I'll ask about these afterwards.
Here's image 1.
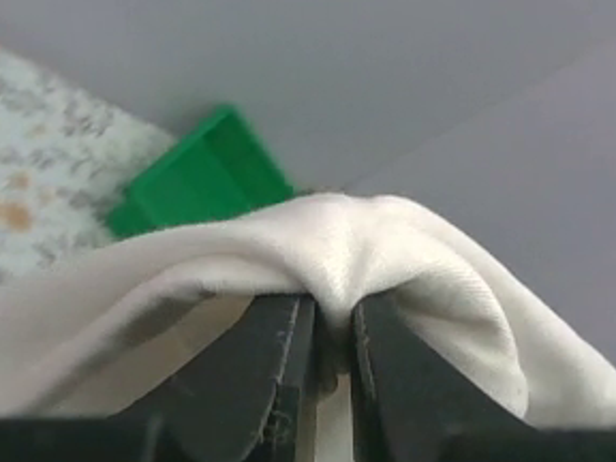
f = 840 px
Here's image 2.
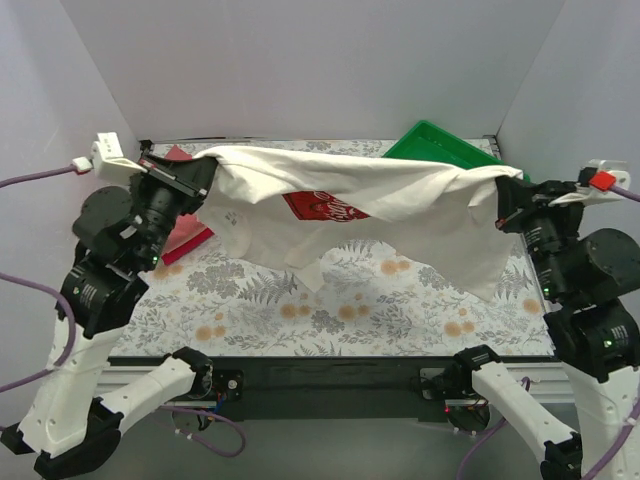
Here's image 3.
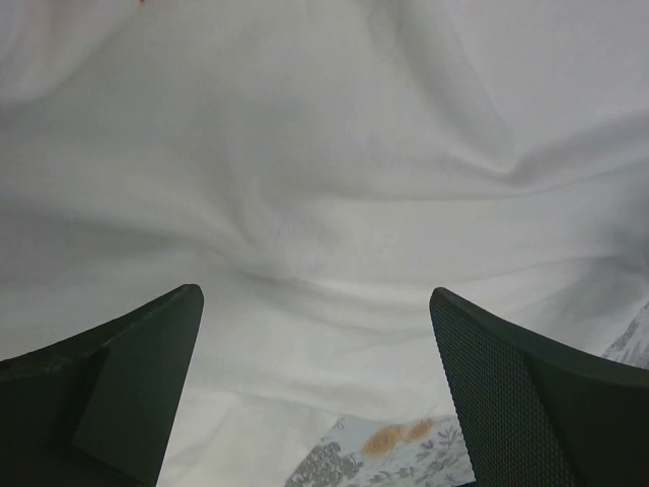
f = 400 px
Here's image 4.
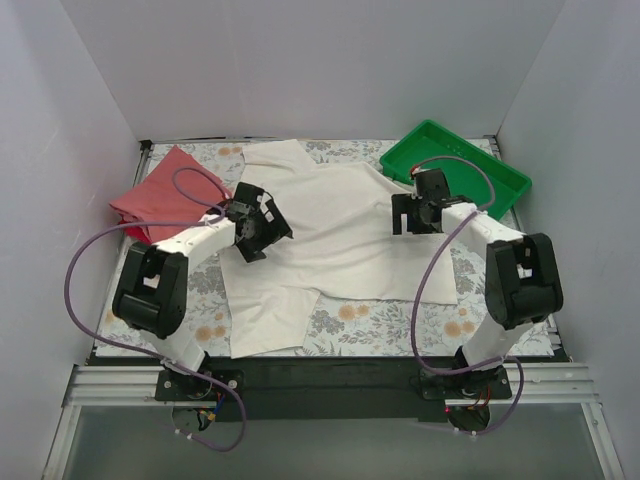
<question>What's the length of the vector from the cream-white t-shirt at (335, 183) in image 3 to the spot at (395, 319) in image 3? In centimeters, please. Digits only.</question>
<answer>11.0</answer>
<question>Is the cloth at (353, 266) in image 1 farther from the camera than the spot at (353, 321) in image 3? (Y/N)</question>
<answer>N</answer>
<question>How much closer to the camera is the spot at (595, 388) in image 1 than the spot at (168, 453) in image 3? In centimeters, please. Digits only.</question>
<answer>6.9</answer>
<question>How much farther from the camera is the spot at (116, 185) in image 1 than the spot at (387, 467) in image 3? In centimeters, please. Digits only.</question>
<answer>50.1</answer>
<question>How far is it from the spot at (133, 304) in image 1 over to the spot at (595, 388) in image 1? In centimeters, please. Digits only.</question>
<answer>8.6</answer>
